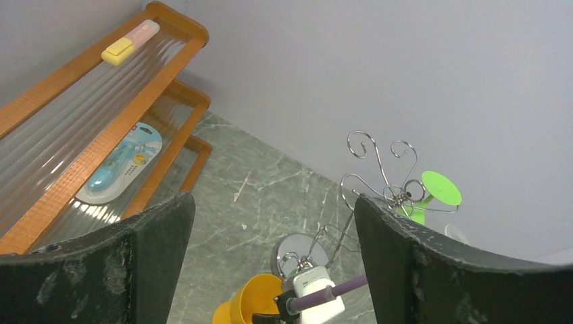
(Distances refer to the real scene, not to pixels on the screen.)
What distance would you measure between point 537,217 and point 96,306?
100.9 centimetres

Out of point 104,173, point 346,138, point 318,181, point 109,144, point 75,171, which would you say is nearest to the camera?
point 75,171

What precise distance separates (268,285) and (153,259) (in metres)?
0.38

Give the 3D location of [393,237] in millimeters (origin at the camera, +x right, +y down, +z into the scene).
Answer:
(36, 25, 96)

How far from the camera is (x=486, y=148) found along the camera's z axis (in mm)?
680

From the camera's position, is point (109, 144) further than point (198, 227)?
No

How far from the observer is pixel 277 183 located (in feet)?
2.55

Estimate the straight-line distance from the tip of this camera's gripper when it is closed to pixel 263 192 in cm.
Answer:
59.6

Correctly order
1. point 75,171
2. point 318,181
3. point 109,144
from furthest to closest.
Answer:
point 318,181
point 109,144
point 75,171

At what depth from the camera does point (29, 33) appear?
1.024 feet

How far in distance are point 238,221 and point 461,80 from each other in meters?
0.56

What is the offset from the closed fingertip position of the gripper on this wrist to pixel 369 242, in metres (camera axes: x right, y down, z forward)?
(0.042, 0.016, -0.027)

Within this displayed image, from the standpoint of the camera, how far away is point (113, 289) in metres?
0.08

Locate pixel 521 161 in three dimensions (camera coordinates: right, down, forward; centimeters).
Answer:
(55.2, -0.5, 67.6)

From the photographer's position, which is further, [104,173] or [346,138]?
[346,138]

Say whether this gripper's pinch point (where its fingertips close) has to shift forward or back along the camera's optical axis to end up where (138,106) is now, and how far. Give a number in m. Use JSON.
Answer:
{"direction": "forward", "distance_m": 0.212}

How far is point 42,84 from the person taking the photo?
32.3cm

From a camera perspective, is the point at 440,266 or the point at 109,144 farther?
the point at 109,144

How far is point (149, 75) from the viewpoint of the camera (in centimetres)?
40.3

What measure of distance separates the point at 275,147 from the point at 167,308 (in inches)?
29.38

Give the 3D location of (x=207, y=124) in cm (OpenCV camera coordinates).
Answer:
(-20.9, -10.5, 78.3)

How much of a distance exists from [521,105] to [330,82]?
15.69 inches

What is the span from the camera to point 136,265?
0.301ft

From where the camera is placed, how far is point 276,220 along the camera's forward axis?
71.1cm

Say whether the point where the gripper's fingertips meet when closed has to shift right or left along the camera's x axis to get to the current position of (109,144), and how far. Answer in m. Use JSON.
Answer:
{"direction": "left", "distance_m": 0.187}

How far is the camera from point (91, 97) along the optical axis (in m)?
0.34

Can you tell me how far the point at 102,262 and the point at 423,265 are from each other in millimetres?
84
